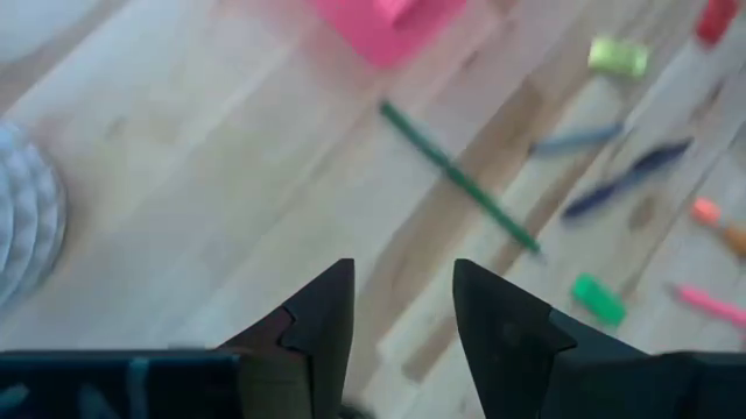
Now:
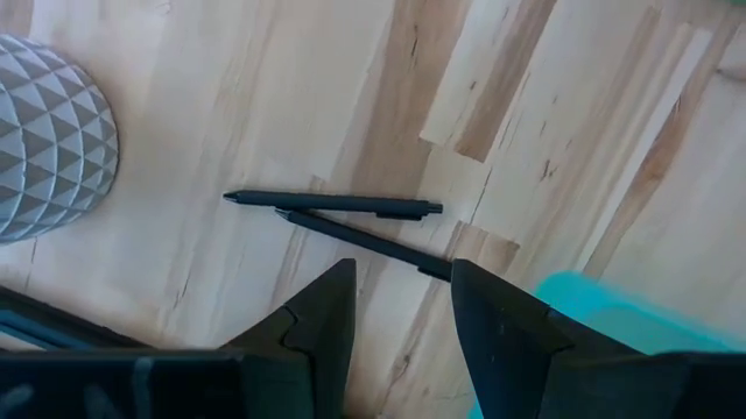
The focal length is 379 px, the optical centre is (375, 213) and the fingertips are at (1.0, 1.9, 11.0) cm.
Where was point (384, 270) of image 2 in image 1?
out of view
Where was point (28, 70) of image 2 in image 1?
[2, 149]
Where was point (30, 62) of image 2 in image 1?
[6, 142]
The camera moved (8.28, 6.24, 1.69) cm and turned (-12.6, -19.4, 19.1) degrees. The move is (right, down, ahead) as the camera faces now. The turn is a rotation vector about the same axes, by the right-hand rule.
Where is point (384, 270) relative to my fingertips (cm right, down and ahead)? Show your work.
Match in image 1: out of view, so can't triangulate
Depth by eye ≈ 26.0 cm
Right of the camera = (x - centre x) * depth / focal length = (384 - 375) * 26.0 / 379 = 0.6 cm
Down from the camera = (y - centre y) * depth / focal length = (270 - 213) * 26.0 / 379 = 3.9 cm
From the fingertips = (right, down, depth) - fingertips = (0.6, 3.9, 26.0) - (1.0, 1.9, 11.0) = (-0.4, 2.0, 15.0) cm
Between the fingers? no
